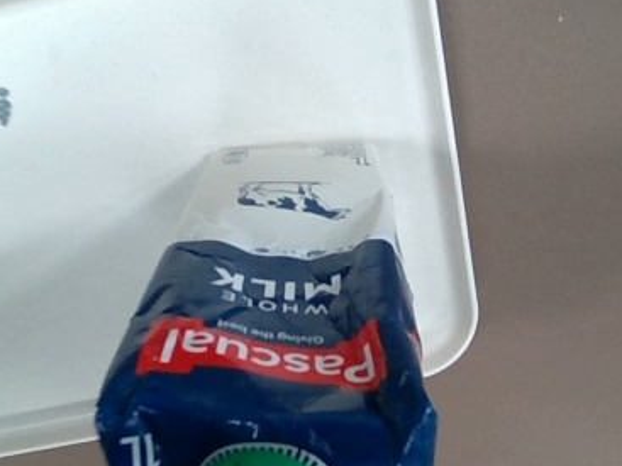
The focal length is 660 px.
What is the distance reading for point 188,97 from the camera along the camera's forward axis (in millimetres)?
291

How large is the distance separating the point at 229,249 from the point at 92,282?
0.153 m

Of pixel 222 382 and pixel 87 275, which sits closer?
pixel 222 382

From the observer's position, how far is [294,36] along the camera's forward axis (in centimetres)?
28.3

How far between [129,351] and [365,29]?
190 millimetres

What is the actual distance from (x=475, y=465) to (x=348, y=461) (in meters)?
0.270

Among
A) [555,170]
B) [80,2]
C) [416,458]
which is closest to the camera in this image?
[416,458]

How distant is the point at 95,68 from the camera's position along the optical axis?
287 mm

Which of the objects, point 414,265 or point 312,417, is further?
point 414,265

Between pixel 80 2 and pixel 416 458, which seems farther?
pixel 80 2

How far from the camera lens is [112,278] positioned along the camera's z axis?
320mm

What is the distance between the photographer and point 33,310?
12.81 inches

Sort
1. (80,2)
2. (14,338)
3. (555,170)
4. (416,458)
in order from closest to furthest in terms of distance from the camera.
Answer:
(416,458) → (80,2) → (555,170) → (14,338)

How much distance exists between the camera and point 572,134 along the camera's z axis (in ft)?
0.992

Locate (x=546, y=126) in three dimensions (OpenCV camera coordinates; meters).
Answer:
(0.106, -0.048, 0.301)

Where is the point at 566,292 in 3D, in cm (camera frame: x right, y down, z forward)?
(12.8, 3.0, 32.8)

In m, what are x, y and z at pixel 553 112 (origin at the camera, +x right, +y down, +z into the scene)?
(0.108, -0.054, 0.299)

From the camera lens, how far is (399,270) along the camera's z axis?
183 millimetres

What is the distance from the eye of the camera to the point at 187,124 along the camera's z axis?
295 mm

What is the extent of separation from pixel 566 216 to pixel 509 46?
8.5 centimetres

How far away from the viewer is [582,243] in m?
0.320

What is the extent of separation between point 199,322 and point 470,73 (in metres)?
0.193

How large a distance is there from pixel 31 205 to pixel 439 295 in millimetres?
200
